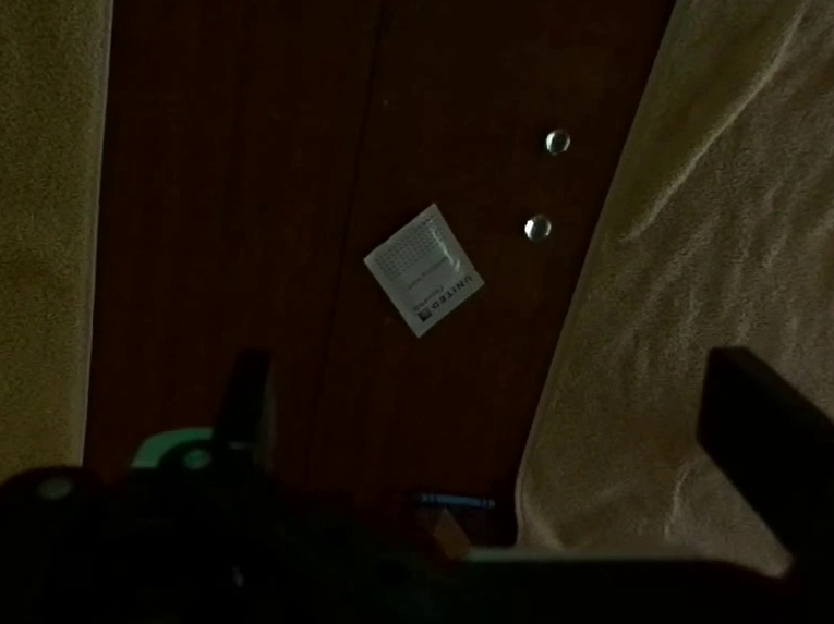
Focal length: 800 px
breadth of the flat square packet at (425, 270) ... 6.3 cm
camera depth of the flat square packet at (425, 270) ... 56.4 cm
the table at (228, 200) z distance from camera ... 50.1 cm
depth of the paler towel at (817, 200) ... 67.4 cm
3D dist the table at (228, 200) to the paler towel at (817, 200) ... 50.2 cm
